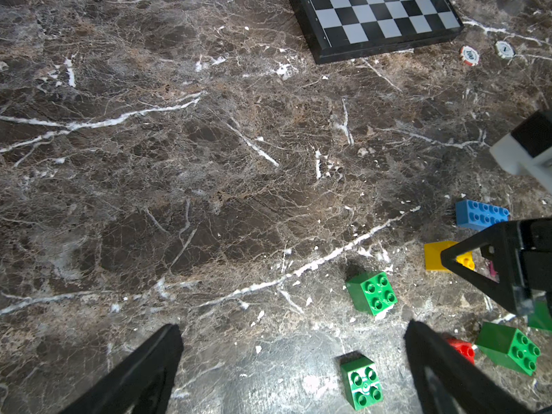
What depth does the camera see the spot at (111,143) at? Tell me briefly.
About 27.6 centimetres from the camera.

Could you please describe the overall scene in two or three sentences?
A dark brown marble-patterned surface with white veins is seen from above, with several colourful toy bricks towards the lower right. A checkered board is at the top edge, and two small round pieces lie near it. Dark gripper fingers show at the bottom, and another robotic-looking gripper reaches in from the right.

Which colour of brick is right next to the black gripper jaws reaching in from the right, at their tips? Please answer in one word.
Yellow

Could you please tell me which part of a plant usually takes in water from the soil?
The roots

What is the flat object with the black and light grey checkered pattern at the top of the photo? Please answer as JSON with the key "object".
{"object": "checkered game board"}

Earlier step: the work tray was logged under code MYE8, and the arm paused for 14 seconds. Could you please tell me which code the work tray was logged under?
The work tray was logged under code MYE8.

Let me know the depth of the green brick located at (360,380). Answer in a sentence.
The camera is 22.9 centimetres from the green brick located at (360,380).

